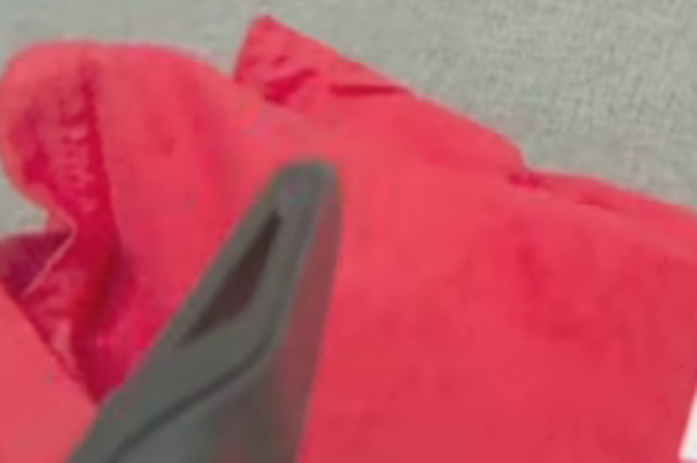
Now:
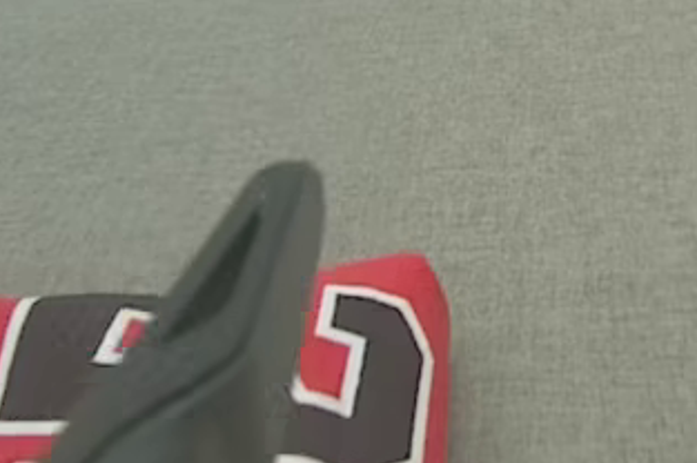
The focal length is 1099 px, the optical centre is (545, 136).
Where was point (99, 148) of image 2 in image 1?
out of view
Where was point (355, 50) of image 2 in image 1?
out of view
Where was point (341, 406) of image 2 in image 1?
out of view
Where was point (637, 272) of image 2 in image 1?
out of view
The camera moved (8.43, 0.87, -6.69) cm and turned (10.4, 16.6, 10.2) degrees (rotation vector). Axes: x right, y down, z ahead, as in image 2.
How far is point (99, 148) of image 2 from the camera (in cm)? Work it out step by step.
In image 1: out of view, so can't triangulate
Depth by eye ≈ 32.6 cm
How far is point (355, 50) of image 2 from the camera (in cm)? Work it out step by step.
In image 1: out of view, so can't triangulate
Depth by eye ≈ 35.4 cm
